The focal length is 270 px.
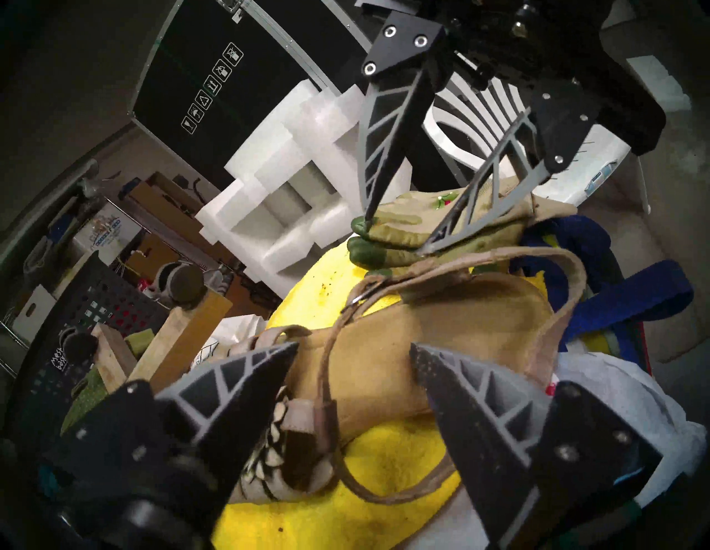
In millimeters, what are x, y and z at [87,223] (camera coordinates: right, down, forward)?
(-1808, -335, 1517)

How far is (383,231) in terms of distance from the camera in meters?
0.231

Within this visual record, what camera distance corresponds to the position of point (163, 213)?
2262 mm

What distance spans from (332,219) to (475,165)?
473mm

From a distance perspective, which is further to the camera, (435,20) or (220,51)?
(220,51)

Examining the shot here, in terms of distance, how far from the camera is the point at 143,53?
2150 mm

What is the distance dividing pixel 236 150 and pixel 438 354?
124.4 cm

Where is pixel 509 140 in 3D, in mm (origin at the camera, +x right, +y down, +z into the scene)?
(62, -53, 99)

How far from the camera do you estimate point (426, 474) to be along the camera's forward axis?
4.69 inches

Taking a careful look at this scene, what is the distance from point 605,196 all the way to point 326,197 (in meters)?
1.093

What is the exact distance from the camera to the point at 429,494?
0.110 metres

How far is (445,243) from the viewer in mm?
118

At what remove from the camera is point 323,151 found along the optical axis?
2.428 feet

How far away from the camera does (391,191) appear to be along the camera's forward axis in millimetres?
808

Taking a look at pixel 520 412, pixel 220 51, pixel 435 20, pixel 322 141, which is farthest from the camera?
pixel 220 51

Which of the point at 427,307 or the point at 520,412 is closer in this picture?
the point at 520,412

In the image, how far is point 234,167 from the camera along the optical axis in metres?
1.109

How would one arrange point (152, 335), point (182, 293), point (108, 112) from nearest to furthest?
point (182, 293) → point (152, 335) → point (108, 112)

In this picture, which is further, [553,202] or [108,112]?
[108,112]

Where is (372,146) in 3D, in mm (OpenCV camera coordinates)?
(9, -60, 124)

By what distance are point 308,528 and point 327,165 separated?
78.6 centimetres

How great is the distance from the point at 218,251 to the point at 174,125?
4.418ft

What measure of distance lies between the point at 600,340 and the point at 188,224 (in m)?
2.854
